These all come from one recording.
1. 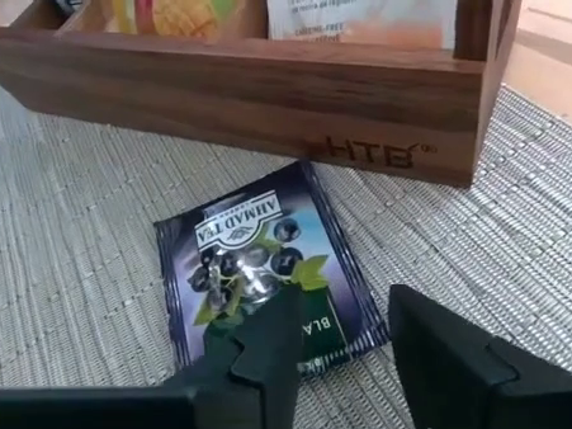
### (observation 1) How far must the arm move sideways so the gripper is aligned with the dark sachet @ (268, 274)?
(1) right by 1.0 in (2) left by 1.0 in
(2)

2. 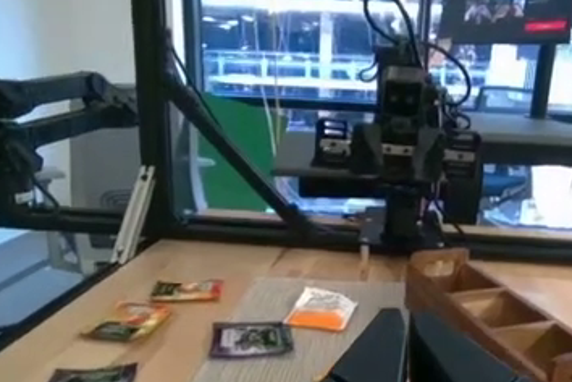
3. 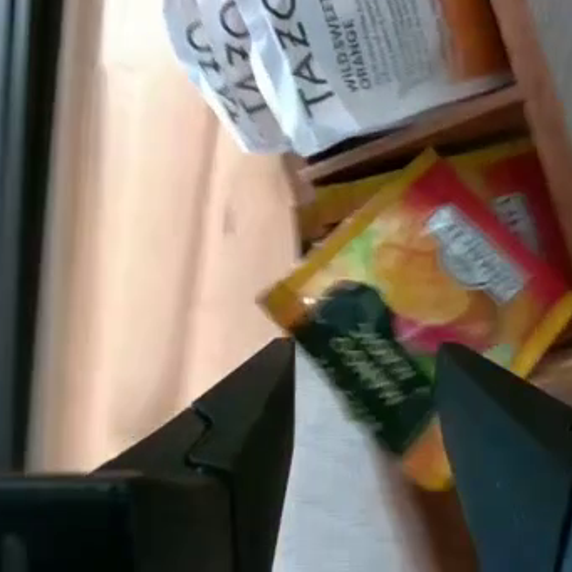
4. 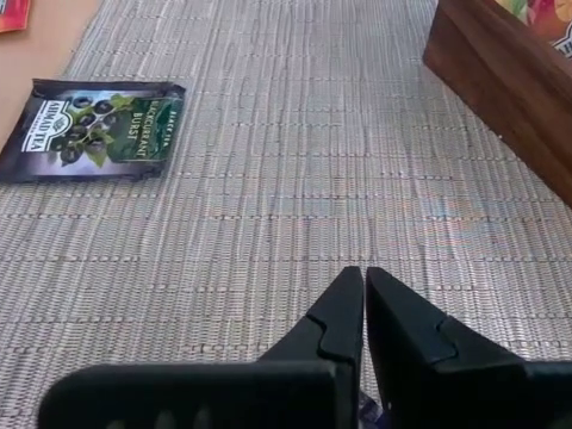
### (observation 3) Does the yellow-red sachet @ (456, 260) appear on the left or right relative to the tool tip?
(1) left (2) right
(2)

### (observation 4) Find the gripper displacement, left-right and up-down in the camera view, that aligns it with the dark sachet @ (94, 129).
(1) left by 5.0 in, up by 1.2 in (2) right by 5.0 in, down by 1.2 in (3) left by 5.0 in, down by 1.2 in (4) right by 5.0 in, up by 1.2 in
(1)

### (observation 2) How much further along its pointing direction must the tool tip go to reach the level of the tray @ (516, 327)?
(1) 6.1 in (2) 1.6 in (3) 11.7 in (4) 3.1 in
(3)

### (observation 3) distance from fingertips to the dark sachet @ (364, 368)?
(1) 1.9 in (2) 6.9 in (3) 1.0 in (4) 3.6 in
(3)

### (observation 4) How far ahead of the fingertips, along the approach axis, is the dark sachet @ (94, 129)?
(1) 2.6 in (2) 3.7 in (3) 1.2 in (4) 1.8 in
(2)

